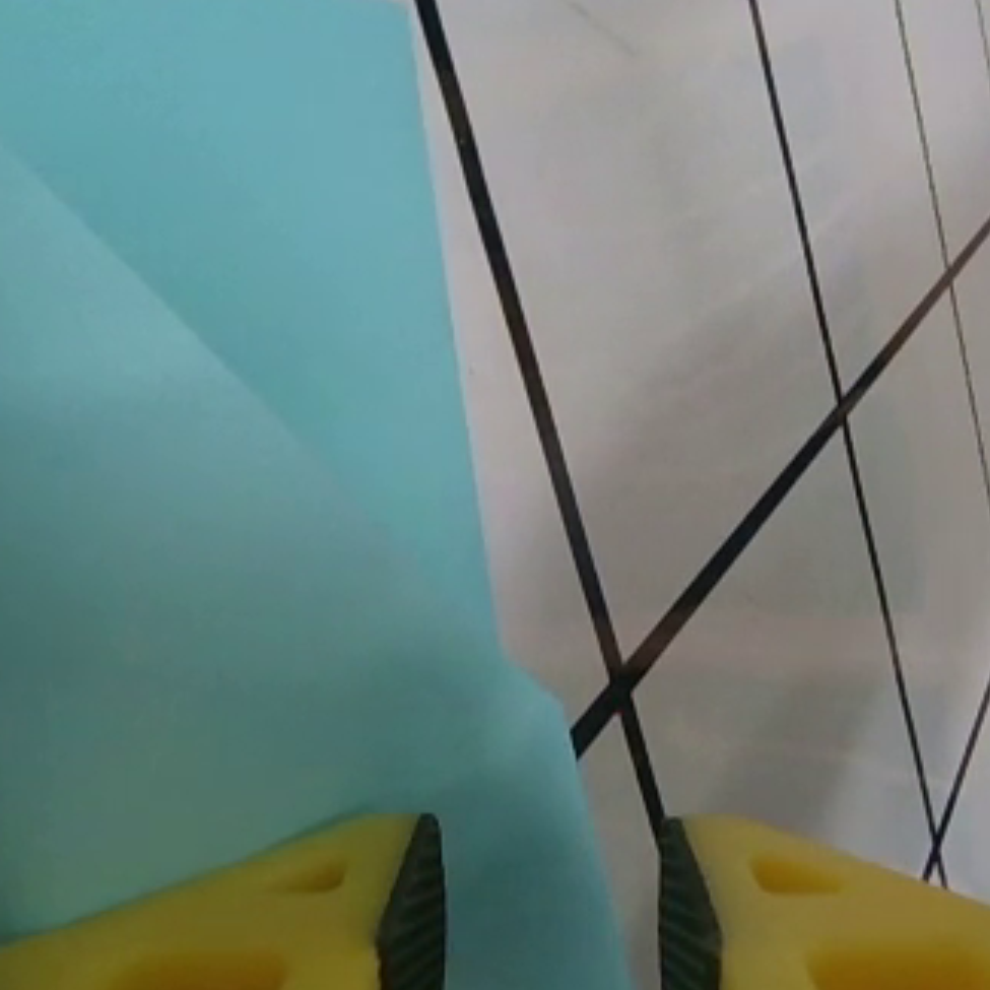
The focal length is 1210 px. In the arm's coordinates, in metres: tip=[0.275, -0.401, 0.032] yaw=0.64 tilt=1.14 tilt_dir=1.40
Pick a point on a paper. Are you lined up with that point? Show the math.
Paper: at (117, 455)
Where the gripper would land if lowered vertically: (323, 848)
Error right in the image ≈ -0.032 m
Error up in the image ≈ 0.029 m
Image right, in the arm's axes = (cos(yaw), sin(yaw)) = (cos(0.64), sin(0.64)) = (0.802, 0.597)
Image up, in the arm's axes = (-sin(yaw), cos(yaw)) = (-0.597, 0.802)
Move = error right × image right + error up × image up = -0.032 × (0.802, 0.597) + 0.029 × (-0.597, 0.802) = (-0.043, 0.004) m
New position = tip + move = (0.275, -0.401) + (-0.043, 0.004) = (0.232, -0.397) m
Distance to move = √((-0.043)² + 0.004²) = 0.043 m
Lined up (within 0.02 m)? 0.043 ≥ 0.02, so no
